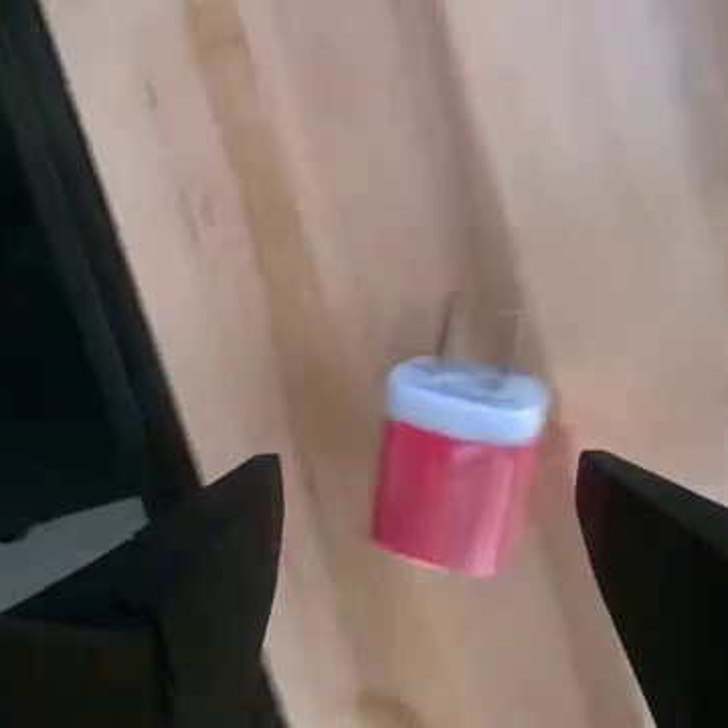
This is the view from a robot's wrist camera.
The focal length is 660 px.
**To get the white cap at x=466, y=401 sliding toward the black frame rail at x=67, y=263, which side of it do I hit, right or left, camera view?
[A] left
[B] right**
B

**If the black frame rail at x=67, y=263 were put where the white cap at x=466, y=401 is and the white cap at x=466, y=401 where the black frame rail at x=67, y=263 is, would the white cap at x=466, y=401 be moving away from the camera?
[A] yes
[B] no**
A

**After turning this image a quarter turn clockwise, is the white cap at x=466, y=401 below or above the black frame rail at x=67, y=263?
[A] above
[B] below**
B

**If the picture were mirrored top-to-bottom, would the white cap at x=466, y=401 then sit nearer the top edge than the black frame rail at x=67, y=263?
[A] yes
[B] no**
A

**If the black frame rail at x=67, y=263 gets picked up only if it is not farther from the camera than the white cap at x=466, y=401, does the black frame rail at x=67, y=263 get picked up?
[A] no
[B] yes**
A

